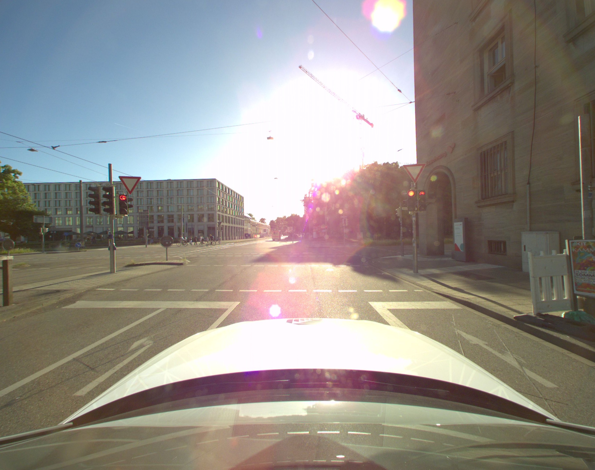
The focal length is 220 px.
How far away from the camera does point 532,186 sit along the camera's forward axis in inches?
283

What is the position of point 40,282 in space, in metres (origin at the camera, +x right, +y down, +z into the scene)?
(-9.14, 1.69, 7.80)

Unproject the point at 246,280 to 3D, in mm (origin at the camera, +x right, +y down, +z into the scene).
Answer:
(-1895, 1589, 7640)

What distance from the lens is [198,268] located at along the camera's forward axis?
10514 mm

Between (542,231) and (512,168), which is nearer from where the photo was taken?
(542,231)

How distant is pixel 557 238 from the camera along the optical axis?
652cm

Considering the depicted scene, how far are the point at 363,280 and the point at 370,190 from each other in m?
37.7

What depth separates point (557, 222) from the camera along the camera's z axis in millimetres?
6539

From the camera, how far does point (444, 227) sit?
13718mm

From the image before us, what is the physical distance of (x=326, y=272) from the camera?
30.3ft

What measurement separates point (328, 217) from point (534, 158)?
37491mm

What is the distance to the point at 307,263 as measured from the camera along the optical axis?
485 inches

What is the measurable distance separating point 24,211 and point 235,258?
1875 inches

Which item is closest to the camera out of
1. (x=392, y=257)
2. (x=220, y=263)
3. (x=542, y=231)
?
(x=542, y=231)

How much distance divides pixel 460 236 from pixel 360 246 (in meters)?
14.0

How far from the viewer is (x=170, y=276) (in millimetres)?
8497

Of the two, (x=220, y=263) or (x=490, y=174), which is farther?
(x=220, y=263)

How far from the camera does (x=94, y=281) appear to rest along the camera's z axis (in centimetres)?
760

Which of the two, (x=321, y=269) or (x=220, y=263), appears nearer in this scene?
(x=321, y=269)

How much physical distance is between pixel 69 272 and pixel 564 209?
18620mm

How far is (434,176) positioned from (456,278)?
8.00m

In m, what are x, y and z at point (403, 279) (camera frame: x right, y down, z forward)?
(3.55, 1.57, 7.78)

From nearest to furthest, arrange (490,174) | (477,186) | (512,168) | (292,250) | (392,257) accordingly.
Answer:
1. (512,168)
2. (490,174)
3. (477,186)
4. (392,257)
5. (292,250)
